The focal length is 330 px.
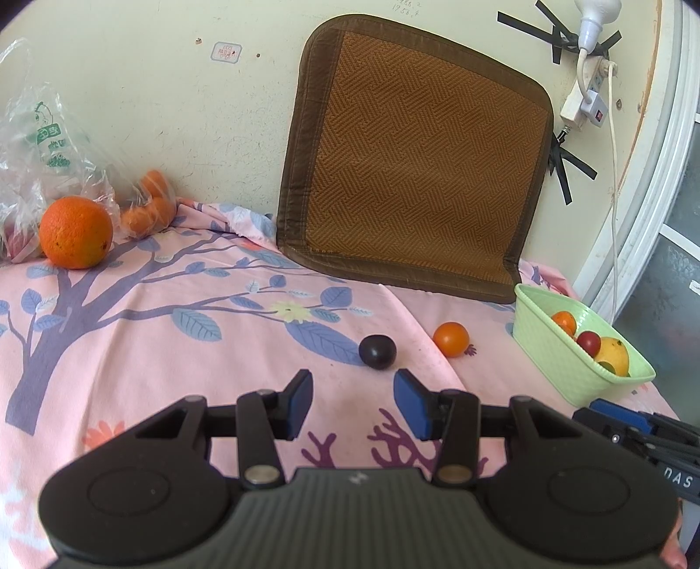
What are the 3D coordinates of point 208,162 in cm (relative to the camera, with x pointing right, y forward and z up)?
(-18.1, 33.9, 16.8)

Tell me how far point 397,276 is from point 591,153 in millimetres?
470

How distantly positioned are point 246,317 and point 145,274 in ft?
0.33

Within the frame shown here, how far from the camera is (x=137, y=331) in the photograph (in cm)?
17.4

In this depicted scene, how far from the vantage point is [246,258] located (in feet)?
1.04

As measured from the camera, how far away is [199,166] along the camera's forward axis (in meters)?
0.34

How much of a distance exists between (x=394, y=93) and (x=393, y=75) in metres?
0.02

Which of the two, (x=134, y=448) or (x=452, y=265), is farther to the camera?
(x=452, y=265)

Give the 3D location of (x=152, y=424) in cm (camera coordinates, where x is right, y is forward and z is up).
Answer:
(-5.7, 7.4, -3.4)

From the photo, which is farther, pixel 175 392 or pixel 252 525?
pixel 175 392

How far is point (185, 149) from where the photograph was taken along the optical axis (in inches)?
12.64

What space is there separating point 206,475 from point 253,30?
410 millimetres

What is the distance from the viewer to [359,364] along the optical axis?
8.84 inches

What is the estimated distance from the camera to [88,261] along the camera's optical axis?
0.20m

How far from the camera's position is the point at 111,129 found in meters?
0.27

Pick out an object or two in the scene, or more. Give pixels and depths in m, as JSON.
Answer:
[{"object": "dark plum", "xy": [377, 351], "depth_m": 0.217}]

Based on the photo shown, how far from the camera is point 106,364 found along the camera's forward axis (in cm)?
14.3

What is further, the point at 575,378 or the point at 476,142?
the point at 476,142
